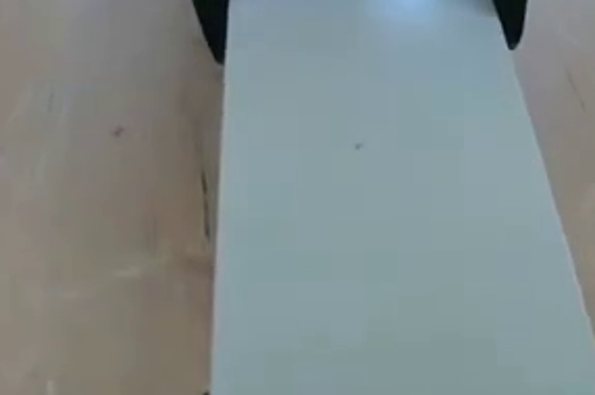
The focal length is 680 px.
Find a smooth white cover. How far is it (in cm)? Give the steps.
Location: (381, 188)
Edge pixels: (221, 174), (546, 174)
Span in the image = 546 - 221 = 325 px
True span ≈ 4.8 cm
Distance from the camera = focal length × true span / span in the image = 680 × 4.8 / 325 = 10.0 cm
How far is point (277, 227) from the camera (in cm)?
9.4
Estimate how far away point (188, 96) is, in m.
0.179
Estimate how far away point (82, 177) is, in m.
0.163
